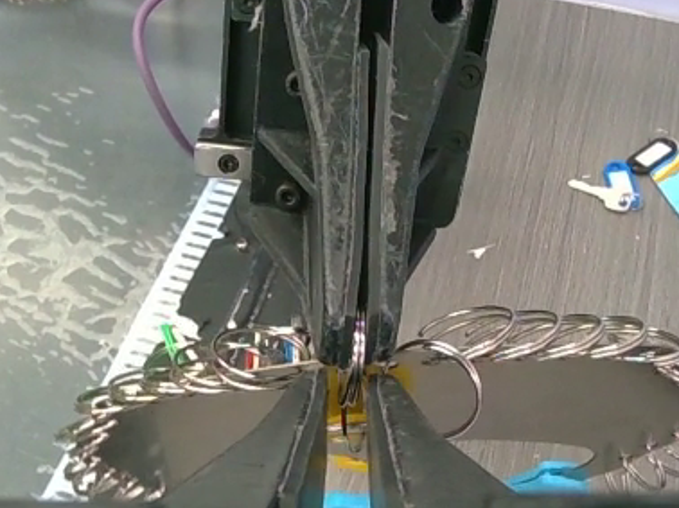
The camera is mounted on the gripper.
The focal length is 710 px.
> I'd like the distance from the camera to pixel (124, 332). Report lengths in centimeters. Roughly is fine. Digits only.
52
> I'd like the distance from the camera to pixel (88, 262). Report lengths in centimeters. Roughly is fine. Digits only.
56
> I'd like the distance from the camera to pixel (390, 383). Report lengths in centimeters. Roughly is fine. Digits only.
13
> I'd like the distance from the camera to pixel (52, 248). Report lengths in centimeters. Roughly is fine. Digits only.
57
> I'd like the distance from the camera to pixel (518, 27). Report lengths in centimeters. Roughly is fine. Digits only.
70
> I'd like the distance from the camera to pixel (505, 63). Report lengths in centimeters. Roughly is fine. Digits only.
67
